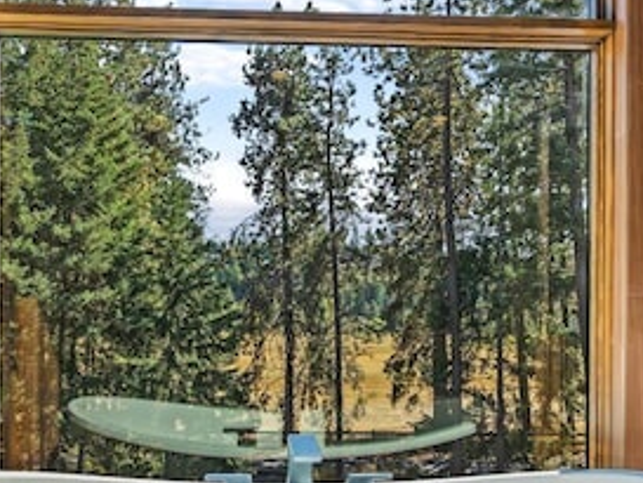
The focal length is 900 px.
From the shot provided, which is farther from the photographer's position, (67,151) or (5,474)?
(67,151)

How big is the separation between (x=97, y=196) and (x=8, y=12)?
56 centimetres

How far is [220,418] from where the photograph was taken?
256cm

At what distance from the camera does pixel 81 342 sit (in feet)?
8.35

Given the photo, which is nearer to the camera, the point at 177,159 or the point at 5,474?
the point at 5,474

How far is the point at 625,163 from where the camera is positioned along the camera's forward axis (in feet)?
8.63

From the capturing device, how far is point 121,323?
254 cm

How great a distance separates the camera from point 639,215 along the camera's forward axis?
2598 millimetres

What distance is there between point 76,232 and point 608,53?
5.37 ft

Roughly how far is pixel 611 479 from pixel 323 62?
1.39 meters

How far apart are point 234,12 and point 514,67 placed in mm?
833

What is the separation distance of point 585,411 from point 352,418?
70 cm

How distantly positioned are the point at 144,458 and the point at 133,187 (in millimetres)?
784

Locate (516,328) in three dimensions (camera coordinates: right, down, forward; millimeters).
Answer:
(579, 262, 2658)

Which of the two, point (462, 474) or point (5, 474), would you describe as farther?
point (462, 474)

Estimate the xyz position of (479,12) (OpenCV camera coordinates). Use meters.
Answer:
(0.46, -0.66, 2.68)

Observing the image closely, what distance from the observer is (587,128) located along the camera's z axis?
272 centimetres

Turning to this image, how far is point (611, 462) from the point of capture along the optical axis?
2576 millimetres

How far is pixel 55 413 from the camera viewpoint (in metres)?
2.53

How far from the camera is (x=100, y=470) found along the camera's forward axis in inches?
99.9

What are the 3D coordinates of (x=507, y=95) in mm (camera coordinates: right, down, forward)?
(545, -424, 2687)
